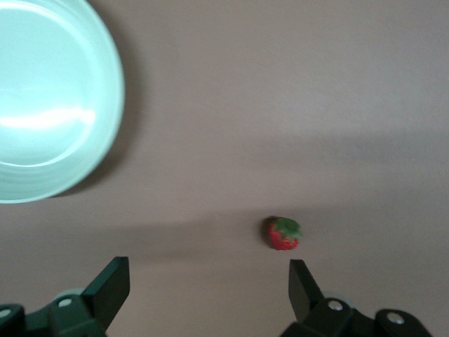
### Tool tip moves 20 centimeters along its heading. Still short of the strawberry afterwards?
no

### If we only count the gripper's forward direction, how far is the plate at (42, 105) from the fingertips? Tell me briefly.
9.3 centimeters forward.

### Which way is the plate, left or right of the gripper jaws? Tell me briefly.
My answer: left.

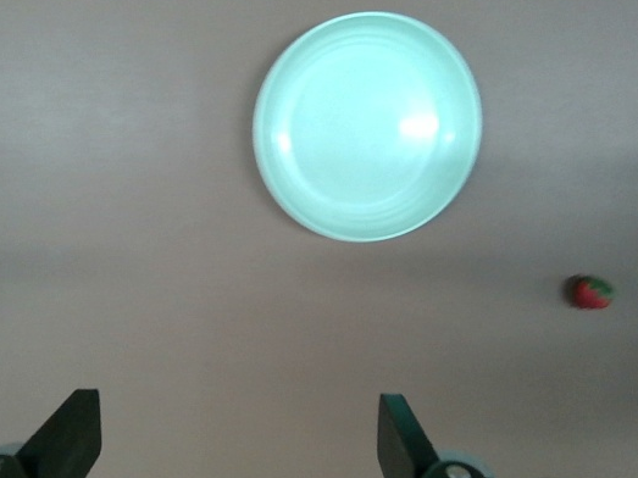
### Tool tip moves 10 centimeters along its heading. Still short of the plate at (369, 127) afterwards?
yes

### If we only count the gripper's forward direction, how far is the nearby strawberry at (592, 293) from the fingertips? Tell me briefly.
28.9 centimeters forward.

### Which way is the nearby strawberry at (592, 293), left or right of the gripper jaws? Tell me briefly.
My answer: right.

